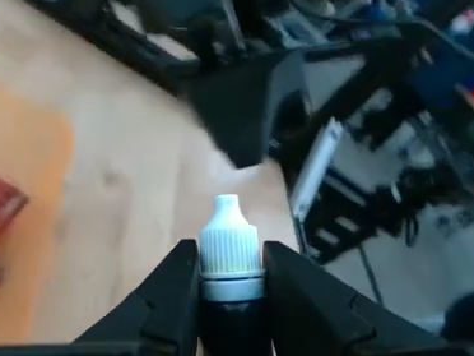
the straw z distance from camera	can't see any straw
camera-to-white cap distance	102 millimeters
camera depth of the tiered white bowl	no tiered white bowl in this image
